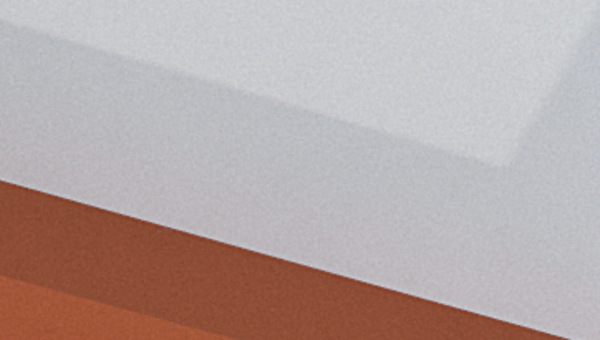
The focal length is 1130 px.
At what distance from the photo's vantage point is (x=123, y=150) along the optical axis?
137 millimetres

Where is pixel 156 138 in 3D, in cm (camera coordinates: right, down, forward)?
(-1.7, -0.4, 13.6)

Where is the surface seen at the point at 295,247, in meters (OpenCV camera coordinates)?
(0.000, 0.009, 0.140)

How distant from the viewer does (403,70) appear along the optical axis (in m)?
0.129

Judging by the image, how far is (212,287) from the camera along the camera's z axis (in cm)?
13.2

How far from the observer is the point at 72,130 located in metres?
0.136

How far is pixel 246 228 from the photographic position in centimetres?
14.0

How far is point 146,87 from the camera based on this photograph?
133 mm

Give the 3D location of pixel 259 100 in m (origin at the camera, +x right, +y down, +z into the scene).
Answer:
(-0.005, -0.008, 0.132)

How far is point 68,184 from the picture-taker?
0.140 meters

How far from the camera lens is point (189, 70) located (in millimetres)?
131

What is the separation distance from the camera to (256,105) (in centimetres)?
13.3
